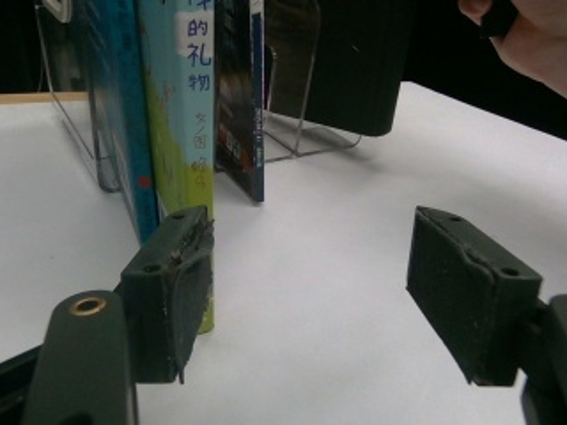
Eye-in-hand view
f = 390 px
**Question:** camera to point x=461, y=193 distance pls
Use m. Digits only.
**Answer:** 0.328

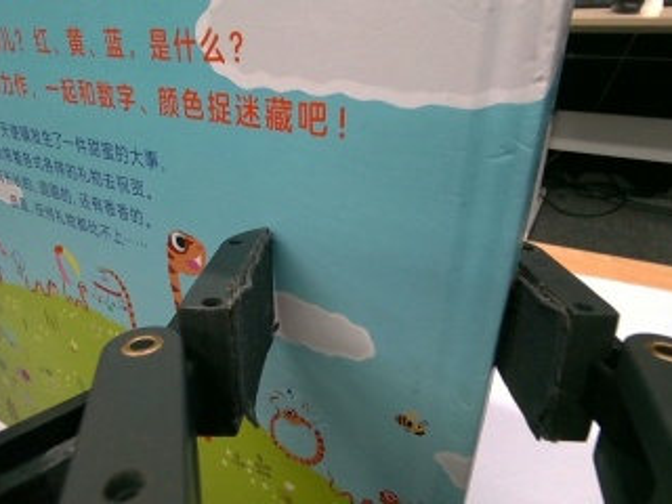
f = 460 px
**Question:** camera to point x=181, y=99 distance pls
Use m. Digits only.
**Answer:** 0.093

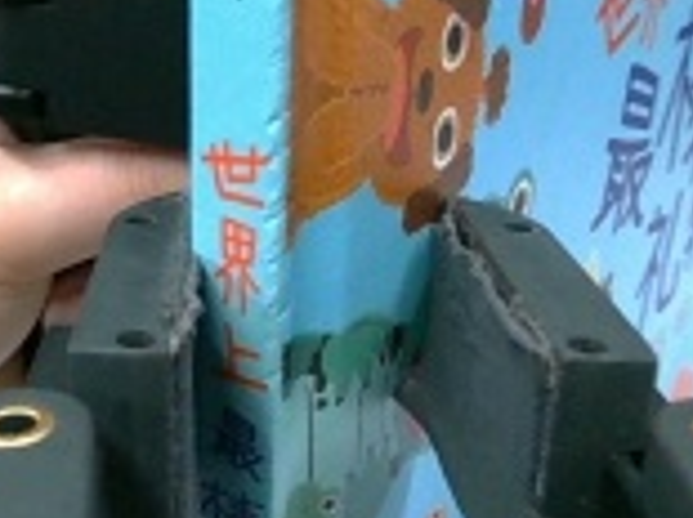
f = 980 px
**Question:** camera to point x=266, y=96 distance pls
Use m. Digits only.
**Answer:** 0.081

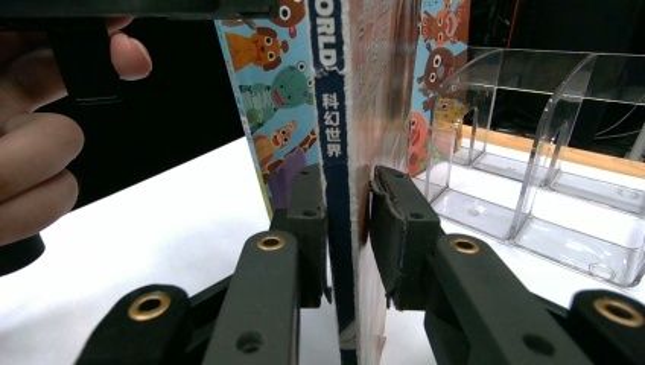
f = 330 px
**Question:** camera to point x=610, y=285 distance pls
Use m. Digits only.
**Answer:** 0.235

